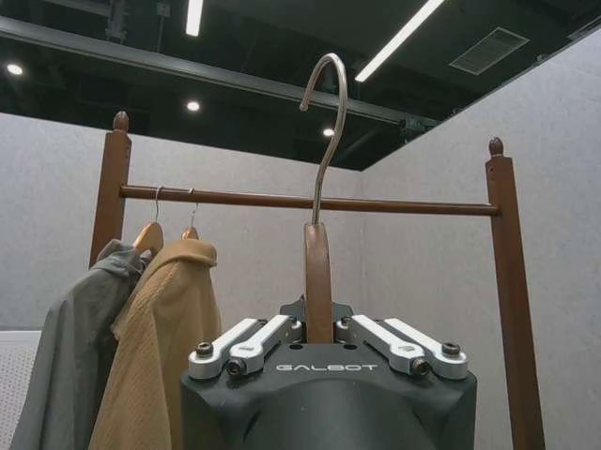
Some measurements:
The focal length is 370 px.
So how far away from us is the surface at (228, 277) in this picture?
1.461m
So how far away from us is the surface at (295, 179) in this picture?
1.594m
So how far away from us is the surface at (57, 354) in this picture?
0.400m
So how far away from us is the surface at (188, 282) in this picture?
0.514m
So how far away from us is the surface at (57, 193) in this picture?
1.255m
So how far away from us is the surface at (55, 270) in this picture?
1.226m
